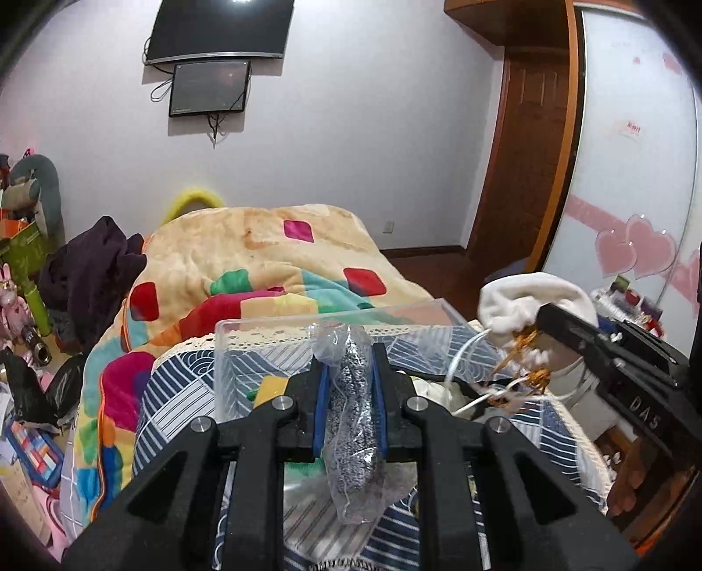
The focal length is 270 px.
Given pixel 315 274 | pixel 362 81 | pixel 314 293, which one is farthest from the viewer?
pixel 362 81

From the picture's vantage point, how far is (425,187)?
184.4 cm

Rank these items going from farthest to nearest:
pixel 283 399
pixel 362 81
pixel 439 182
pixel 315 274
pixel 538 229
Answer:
pixel 439 182 > pixel 538 229 > pixel 362 81 > pixel 315 274 > pixel 283 399

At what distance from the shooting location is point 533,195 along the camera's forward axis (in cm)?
154.9

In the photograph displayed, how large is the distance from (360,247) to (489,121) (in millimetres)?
1906

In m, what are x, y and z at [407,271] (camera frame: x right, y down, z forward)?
(0.397, -0.088, 1.903)

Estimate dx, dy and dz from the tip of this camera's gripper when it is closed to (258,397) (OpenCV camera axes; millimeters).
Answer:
(-56, 33, 14)

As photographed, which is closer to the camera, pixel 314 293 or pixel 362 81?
pixel 314 293

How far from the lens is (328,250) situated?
2.310 ft

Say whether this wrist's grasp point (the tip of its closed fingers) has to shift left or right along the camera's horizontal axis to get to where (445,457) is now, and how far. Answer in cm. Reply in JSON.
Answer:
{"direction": "right", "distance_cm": 2.4}

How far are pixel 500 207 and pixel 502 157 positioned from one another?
0.407 meters

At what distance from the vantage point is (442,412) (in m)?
0.072

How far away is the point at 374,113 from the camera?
1.392 meters

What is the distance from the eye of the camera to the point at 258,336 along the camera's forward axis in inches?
12.45

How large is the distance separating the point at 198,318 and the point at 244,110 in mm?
1139

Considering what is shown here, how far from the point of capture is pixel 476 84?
151.6cm

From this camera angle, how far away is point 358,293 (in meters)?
0.587

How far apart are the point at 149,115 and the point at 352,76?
1.123m

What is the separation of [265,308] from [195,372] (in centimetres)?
16.1

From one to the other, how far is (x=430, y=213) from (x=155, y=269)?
190.6 cm

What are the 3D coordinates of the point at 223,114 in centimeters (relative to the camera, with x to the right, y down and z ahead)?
(-64.4, -85.2, 105.4)

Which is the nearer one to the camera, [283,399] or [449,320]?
[283,399]

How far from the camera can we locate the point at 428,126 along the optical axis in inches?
62.05

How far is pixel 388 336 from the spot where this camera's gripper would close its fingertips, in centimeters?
23.0

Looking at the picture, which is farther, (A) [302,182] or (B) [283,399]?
(A) [302,182]

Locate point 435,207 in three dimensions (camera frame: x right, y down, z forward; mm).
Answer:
(654, -601, 1986)

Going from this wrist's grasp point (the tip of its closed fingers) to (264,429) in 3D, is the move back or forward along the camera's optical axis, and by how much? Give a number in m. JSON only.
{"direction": "back", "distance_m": 0.064}
